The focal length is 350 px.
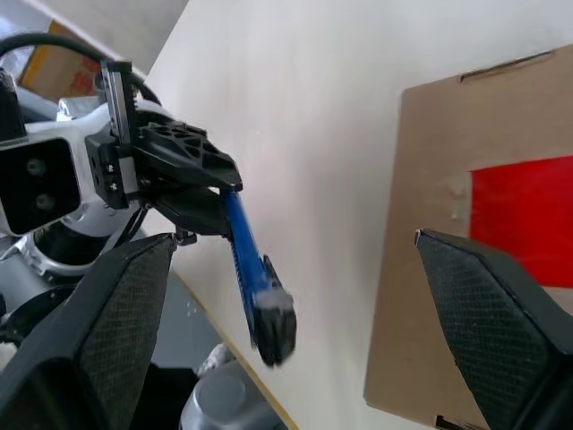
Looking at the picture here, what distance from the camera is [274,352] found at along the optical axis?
99mm

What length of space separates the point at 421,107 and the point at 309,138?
14.2 cm

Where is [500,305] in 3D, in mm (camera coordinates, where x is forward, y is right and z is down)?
(66, 42, 18)

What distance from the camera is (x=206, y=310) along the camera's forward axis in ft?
1.079

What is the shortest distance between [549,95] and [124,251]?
0.550 feet

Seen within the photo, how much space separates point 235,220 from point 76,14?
0.929 meters

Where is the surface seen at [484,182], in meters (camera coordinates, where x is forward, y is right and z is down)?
(0.147, 0.086, -0.012)

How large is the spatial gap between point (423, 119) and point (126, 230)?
25.6cm

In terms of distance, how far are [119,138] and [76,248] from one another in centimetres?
16.3

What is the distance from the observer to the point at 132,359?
70 mm

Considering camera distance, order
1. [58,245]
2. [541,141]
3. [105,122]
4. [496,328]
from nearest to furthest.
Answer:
[496,328] < [541,141] < [105,122] < [58,245]

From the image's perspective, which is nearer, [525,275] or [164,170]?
[525,275]

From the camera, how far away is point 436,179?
0.162 m

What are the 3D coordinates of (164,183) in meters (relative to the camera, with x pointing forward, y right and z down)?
(0.179, -0.058, -0.014)

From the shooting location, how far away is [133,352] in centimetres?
7.1

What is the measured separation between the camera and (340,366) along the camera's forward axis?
224mm

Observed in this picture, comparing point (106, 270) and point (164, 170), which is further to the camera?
point (164, 170)

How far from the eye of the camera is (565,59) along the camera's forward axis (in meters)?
0.143

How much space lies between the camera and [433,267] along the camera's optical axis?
0.306 feet

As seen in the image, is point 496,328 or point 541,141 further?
point 541,141

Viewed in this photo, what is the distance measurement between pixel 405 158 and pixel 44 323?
6.35 inches

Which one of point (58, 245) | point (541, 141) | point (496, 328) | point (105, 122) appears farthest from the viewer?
point (58, 245)

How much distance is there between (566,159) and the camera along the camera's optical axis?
0.130m
